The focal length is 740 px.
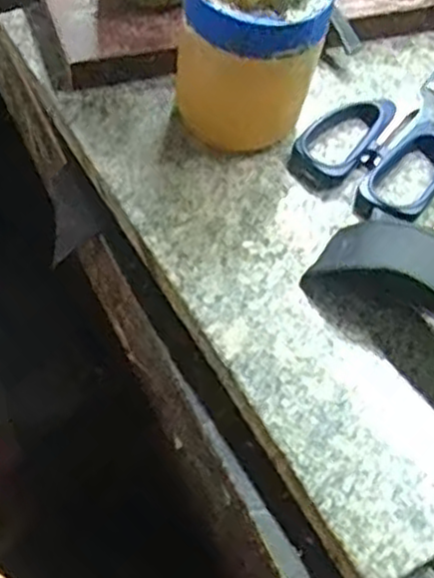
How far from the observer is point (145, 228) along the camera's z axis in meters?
0.388

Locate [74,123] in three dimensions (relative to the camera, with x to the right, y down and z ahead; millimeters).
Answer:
(-83, -96, 427)

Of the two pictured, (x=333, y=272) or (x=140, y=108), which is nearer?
(x=333, y=272)

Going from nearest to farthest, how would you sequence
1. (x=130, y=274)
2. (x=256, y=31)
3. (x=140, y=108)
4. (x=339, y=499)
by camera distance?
(x=339, y=499) → (x=256, y=31) → (x=130, y=274) → (x=140, y=108)

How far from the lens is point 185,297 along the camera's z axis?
0.366m

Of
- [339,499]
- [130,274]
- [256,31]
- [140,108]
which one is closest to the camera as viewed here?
[339,499]

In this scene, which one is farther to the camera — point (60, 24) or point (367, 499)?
point (60, 24)

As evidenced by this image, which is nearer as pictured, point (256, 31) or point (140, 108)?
point (256, 31)

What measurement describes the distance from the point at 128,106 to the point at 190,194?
0.077 metres

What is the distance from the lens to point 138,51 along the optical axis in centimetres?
44.1

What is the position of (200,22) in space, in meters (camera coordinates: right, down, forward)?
(-0.008, -0.131, 0.364)

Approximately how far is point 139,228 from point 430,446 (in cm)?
17.7

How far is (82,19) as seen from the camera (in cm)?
43.7

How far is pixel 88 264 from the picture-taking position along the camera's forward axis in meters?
0.477

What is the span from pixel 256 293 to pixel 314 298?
0.029m

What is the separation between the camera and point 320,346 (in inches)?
14.21

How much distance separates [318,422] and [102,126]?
8.30 inches

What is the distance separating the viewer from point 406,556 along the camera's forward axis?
309 mm

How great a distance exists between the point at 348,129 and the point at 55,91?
0.175 metres

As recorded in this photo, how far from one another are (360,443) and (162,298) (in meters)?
0.122

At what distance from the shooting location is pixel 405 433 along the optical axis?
0.339m

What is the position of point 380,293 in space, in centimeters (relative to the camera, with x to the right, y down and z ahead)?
(8.1, 0.2, 37.7)

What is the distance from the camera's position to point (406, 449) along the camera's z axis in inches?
13.19
